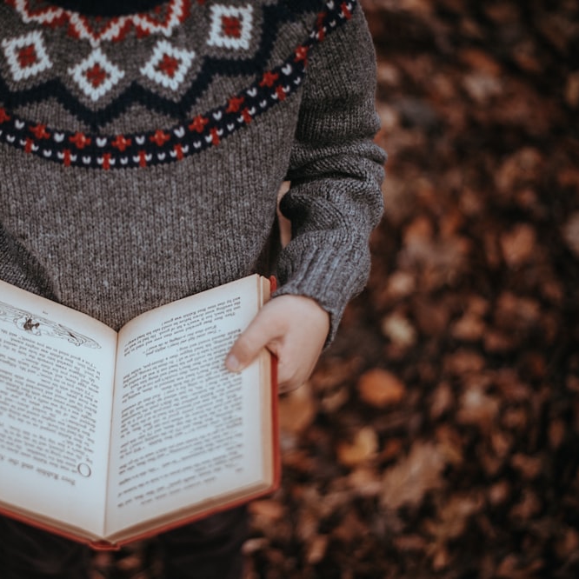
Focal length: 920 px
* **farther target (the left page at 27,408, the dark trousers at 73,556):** dark trousers
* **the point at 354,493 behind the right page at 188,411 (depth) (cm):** 49.9
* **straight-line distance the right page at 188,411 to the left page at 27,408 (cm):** 10.9
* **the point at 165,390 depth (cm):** 63.9
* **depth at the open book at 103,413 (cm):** 65.6
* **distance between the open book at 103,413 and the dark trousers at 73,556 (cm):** 27.9
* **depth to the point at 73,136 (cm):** 64.9
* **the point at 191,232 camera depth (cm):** 68.7
